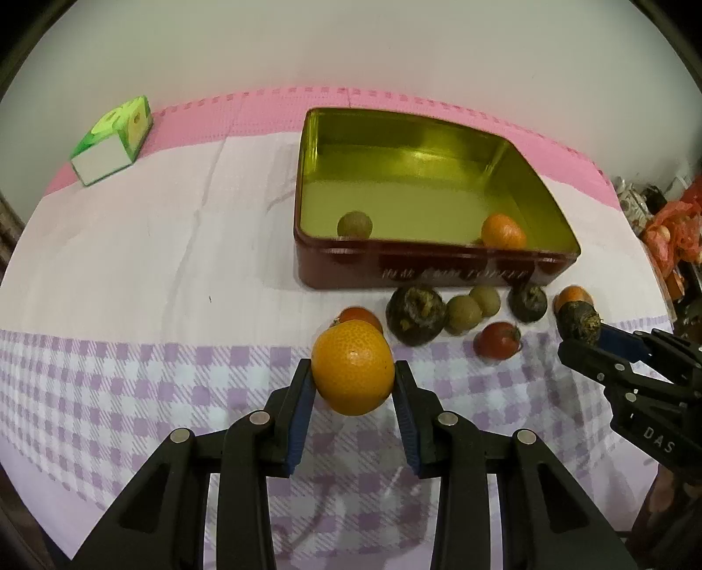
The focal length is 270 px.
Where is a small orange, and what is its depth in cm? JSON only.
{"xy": [352, 357], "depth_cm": 10.1}
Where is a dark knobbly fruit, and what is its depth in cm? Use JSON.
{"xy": [415, 311], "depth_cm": 16.0}
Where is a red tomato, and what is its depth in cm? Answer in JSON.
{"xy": [498, 341], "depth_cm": 15.6}
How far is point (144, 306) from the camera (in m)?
0.162
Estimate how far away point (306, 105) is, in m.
0.310
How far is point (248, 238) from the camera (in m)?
0.197
